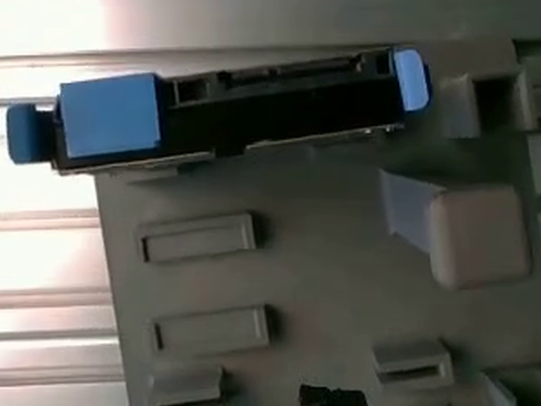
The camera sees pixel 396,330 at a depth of 349 mm.
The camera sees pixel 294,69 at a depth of 191 mm.
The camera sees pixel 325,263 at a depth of 345 mm.
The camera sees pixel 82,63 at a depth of 343 mm.
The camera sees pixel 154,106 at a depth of 188 mm.
